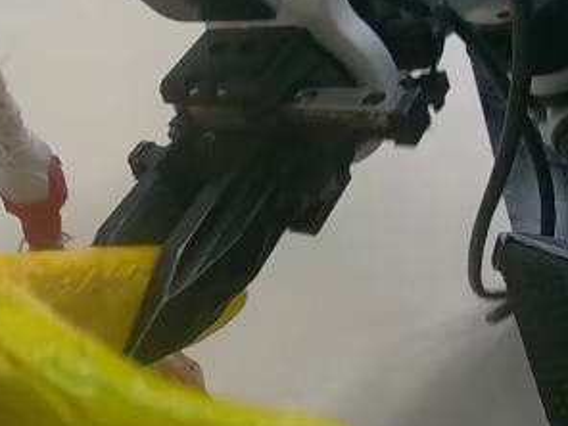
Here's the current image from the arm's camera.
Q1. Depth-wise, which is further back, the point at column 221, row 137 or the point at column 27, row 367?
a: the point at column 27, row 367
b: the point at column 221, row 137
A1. b

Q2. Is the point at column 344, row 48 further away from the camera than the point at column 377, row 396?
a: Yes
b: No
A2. b

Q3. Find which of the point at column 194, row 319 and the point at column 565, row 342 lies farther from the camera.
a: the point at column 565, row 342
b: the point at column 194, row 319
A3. b

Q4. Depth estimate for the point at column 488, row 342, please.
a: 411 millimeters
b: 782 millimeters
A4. a

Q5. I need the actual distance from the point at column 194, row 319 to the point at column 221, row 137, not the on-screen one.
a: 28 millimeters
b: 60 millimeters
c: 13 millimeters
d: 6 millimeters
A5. b

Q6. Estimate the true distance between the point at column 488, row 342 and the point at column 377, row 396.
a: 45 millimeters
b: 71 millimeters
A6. b

